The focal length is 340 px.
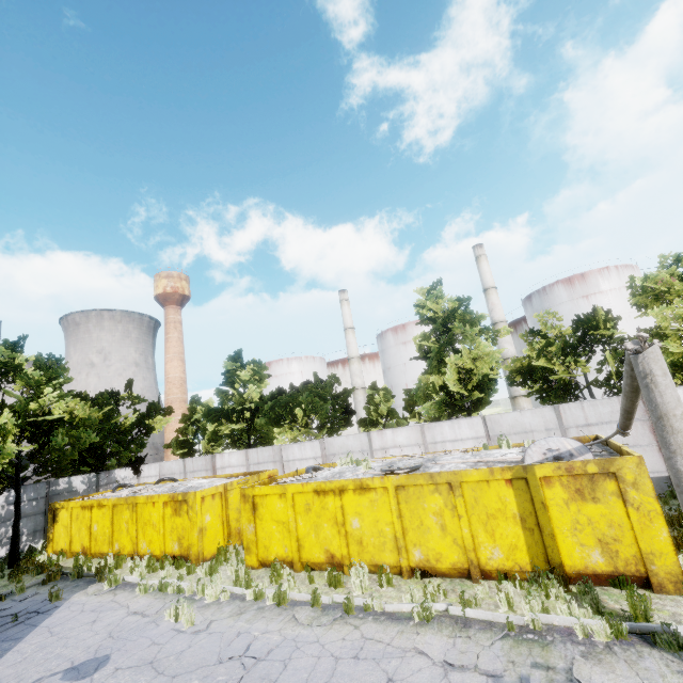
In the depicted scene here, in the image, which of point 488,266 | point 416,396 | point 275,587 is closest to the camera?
point 275,587

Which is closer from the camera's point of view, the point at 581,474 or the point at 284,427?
the point at 581,474

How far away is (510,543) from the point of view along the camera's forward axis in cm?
825

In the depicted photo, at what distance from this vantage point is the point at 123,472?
25.7m

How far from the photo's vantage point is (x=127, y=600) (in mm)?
10727

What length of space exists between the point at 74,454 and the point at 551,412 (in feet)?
80.2

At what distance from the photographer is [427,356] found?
62.2 feet

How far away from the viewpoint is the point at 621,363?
16703 mm

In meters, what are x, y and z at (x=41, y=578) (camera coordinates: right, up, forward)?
(-12.20, -9.64, 13.87)

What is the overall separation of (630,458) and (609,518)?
1382mm

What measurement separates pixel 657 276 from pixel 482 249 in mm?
33887

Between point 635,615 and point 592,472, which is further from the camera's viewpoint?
point 592,472

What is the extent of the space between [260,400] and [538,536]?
19.1 meters

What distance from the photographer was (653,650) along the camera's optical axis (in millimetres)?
5492

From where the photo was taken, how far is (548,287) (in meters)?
42.2

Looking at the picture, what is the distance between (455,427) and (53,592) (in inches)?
643

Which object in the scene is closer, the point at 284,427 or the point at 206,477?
the point at 206,477

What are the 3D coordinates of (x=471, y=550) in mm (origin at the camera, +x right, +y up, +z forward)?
(3260, -5245, 8586)

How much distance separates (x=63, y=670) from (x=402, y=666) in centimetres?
747

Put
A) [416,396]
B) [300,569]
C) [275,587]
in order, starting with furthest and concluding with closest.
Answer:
[416,396], [300,569], [275,587]

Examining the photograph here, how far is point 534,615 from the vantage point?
664cm

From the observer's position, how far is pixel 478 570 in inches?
332

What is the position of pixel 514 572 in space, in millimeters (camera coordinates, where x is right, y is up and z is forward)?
(4138, -5513, 8148)
